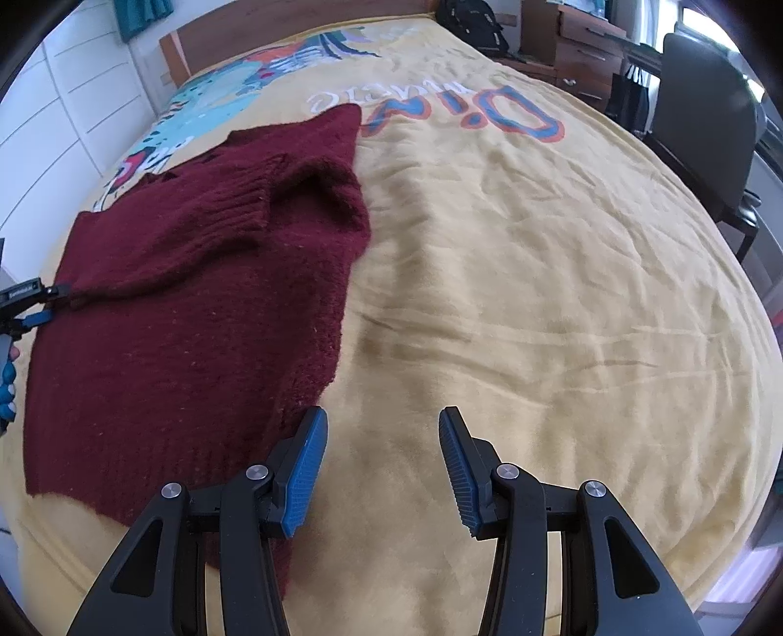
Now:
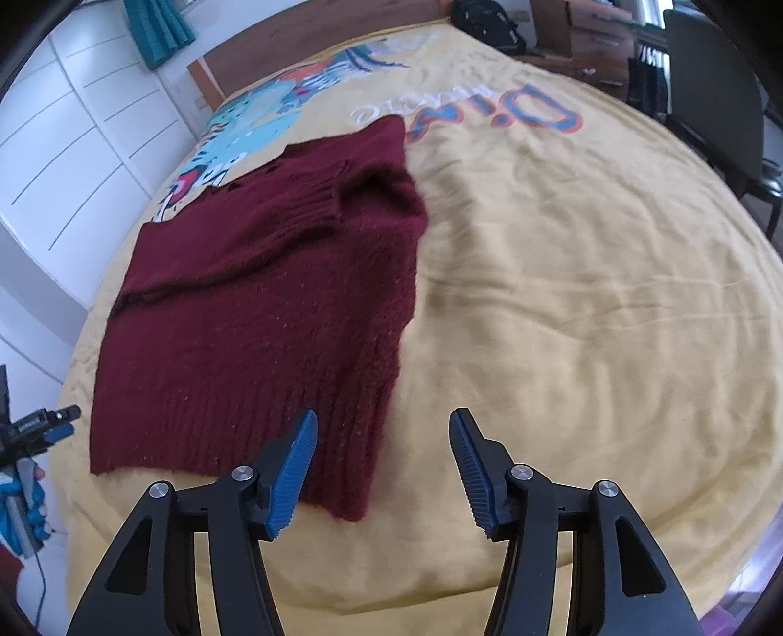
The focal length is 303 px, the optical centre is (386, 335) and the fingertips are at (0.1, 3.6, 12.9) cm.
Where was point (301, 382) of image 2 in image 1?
[205, 439]
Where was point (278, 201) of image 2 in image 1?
[203, 200]
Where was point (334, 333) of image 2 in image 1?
[244, 384]
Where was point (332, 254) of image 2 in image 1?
[250, 275]
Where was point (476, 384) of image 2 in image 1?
[412, 463]
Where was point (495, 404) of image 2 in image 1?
[434, 490]
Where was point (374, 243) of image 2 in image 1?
[298, 266]
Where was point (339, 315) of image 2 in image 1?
[251, 360]
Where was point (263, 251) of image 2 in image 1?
[178, 263]
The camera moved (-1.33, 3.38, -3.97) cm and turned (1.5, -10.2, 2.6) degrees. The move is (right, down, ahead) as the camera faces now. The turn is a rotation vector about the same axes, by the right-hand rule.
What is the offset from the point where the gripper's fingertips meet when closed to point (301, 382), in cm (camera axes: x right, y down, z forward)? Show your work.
In image 1: (205, 439)
Lens distortion: too large to triangulate
Depth by eye ≈ 18.7 cm
Right of the camera ≈ -5.4 cm
Down from the camera ≈ 3.0 cm
From the fingertips = (right, down, depth) − fingertips = (-5.4, 3.0, 18.7) − (0.1, 3.6, 12.9) = (-5.5, -0.6, 5.8) cm
Is that point where the fingertips would close? no
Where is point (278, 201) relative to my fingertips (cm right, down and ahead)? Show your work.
In image 1: (203, 200)
Lens distortion: too large to triangulate
Depth by eye ≈ 27.7 cm
Right of the camera ≈ -11.1 cm
Down from the camera ≈ -13.8 cm
From the fingertips = (right, down, depth) − fingertips = (-11.1, -13.8, 27.7) − (0.1, 3.6, 12.9) = (-11.2, -17.4, 14.8) cm
Is that point where the fingertips would close? no
